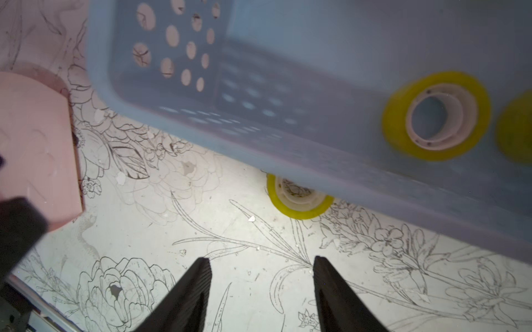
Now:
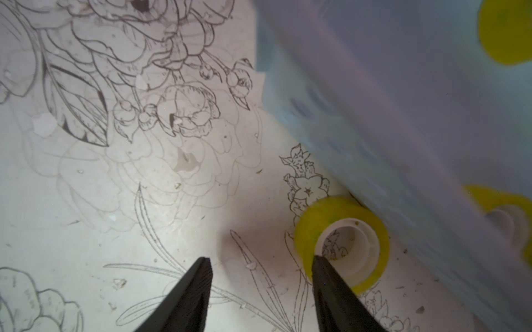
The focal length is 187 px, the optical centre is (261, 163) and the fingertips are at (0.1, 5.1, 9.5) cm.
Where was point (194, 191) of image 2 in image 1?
[199, 183]
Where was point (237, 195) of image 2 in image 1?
[223, 175]
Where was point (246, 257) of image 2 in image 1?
[246, 214]
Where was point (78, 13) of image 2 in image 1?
[113, 115]
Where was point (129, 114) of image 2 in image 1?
[151, 154]
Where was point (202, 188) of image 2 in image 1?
[202, 180]
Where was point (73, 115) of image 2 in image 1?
[129, 167]
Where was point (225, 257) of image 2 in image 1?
[233, 218]
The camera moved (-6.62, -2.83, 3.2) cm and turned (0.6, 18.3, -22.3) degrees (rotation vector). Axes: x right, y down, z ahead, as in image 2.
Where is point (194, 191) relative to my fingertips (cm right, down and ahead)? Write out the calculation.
Match in image 1: (199, 183)
Lens distortion: small
Without the rotation = (199, 183) rotated by (-0.6, -18.3, 22.3) degrees = (119, 146)
Parallax in x = 119 - 194 = -75 px
Pixels from centre = 119 - 261 = -142 px
Depth = (focal length * move right - pixels from centre * move ahead) / parallax = (187 * (-6.62) - (-142) * 3.2) / (-75) = (-1237.94 - (-454.4)) / (-75) = -783.54 / (-75) = 10.4 cm
Right of the camera = (x - centre x) * depth / focal length = (194 - 261) * 10.4 / 187 = -3.7 cm
Down from the camera = (y - centre y) * depth / focal length = (191 - 163) * 10.4 / 187 = 1.6 cm
From the fingertips = (right, down, depth) - fingertips = (-3.7, 1.6, 10.4) - (0.1, 5.1, 9.5) = (-3.8, -3.5, 0.9) cm
Between the fingers? no
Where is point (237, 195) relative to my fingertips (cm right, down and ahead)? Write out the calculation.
Match in image 1: (223, 175)
Lens distortion: small
Without the rotation = (223, 175) rotated by (-0.6, -18.3, 22.3) degrees = (153, 149)
Parallax in x = 153 - 237 = -84 px
Pixels from centre = 153 - 261 = -108 px
Depth = (focal length * move right - pixels from centre * move ahead) / parallax = (187 * (-6.62) - (-108) * 3.2) / (-84) = (-1237.94 - (-345.6)) / (-84) = -892.34 / (-84) = 10.6 cm
Right of the camera = (x - centre x) * depth / focal length = (237 - 261) * 10.6 / 187 = -1.4 cm
Down from the camera = (y - centre y) * depth / focal length = (195 - 163) * 10.6 / 187 = 1.8 cm
From the fingertips = (right, down, depth) - fingertips = (-1.4, 1.8, 10.6) - (0.1, 5.1, 9.5) = (-1.5, -3.3, 1.1) cm
Between the fingers? no
